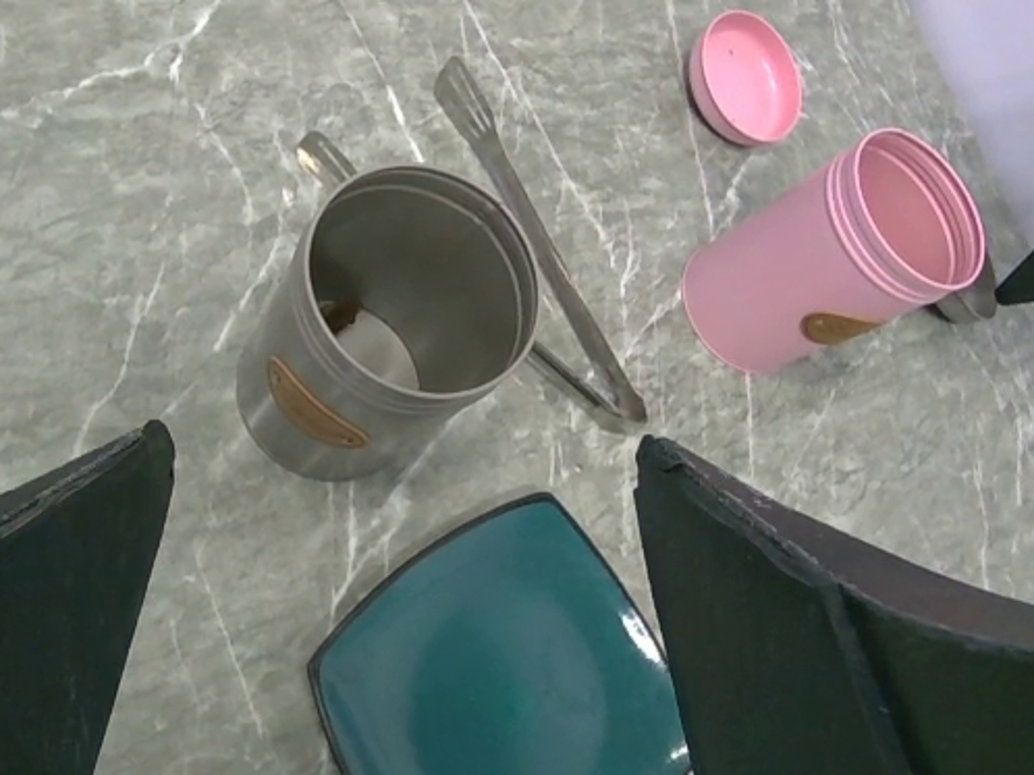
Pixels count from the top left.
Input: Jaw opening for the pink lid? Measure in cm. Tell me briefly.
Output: In reality, the pink lid is 11.3cm wide.
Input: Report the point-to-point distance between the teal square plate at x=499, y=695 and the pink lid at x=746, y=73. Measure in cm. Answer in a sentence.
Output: Measured in 3D, the distance from the teal square plate to the pink lid is 54.6cm.
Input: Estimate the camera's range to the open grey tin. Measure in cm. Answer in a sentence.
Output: Looking through the camera, the open grey tin is about 45.9cm away.
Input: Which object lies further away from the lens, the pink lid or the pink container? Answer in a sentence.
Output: Given the pink lid and the pink container, the farther one from the lens is the pink lid.
